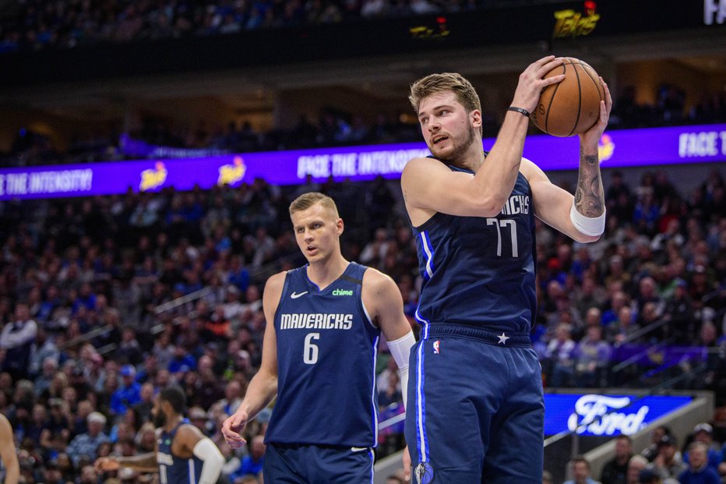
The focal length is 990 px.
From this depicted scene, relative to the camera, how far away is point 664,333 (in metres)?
12.9

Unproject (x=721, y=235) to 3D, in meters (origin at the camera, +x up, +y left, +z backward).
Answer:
(0.09, -5.43, -14.92)

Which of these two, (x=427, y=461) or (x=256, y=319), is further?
(x=256, y=319)

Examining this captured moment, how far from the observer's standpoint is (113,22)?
26.4 m

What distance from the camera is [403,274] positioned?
53.1 ft

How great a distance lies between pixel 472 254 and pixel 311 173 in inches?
771

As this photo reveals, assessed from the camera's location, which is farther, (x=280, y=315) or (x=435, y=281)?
(x=280, y=315)

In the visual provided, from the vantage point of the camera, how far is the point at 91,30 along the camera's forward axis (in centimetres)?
2645

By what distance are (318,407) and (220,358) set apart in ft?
33.2

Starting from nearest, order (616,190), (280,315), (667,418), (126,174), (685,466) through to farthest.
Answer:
(280,315), (685,466), (667,418), (616,190), (126,174)

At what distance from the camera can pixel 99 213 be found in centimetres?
2292

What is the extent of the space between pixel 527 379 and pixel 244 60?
21342mm

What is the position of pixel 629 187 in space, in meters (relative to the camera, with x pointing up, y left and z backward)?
(1.01, -4.95, -18.34)

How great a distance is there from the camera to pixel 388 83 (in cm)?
2584

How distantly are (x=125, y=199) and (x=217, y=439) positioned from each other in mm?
12472

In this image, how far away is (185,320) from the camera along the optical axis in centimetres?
1773

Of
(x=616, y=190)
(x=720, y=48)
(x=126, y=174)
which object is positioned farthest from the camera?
(x=126, y=174)

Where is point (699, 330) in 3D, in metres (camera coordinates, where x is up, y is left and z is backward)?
(-1.15, -4.38, -12.84)

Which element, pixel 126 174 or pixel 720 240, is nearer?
pixel 720 240

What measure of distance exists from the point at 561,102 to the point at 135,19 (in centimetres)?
2404

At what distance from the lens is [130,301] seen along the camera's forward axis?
19609 mm

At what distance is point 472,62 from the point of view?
23781mm

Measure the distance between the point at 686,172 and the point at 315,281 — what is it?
15.8 meters
